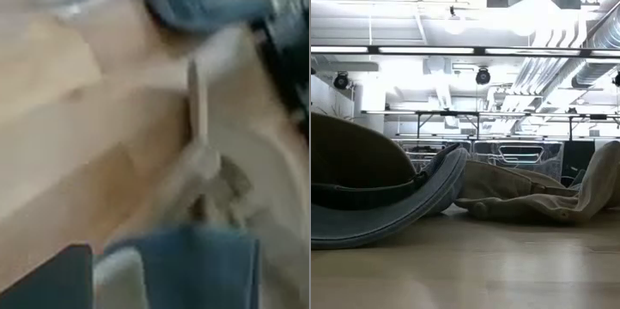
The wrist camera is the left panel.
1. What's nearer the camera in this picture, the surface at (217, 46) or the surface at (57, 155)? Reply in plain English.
The surface at (57, 155) sits closer.
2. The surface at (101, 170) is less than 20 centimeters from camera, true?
no
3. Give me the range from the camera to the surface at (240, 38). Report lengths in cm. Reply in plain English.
63.8 centimeters or so.
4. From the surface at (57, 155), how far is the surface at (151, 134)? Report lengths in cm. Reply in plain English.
Estimated: 10.2 centimeters.
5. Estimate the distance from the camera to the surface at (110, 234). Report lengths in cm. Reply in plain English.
The surface at (110, 234) sits about 35.1 centimeters away.
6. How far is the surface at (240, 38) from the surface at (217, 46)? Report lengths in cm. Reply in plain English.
Estimated: 6.4 centimeters.
